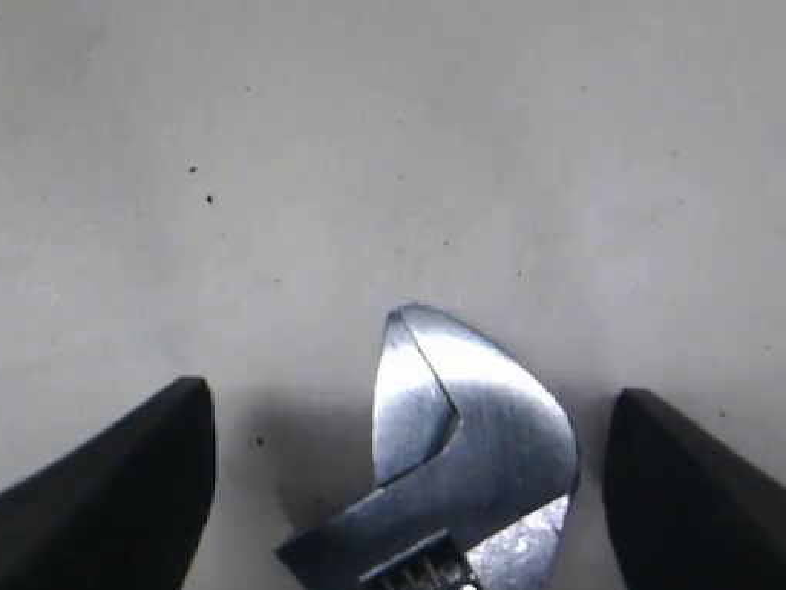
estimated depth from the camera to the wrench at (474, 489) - 11.8 cm
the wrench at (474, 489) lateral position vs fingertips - right 1.1 cm
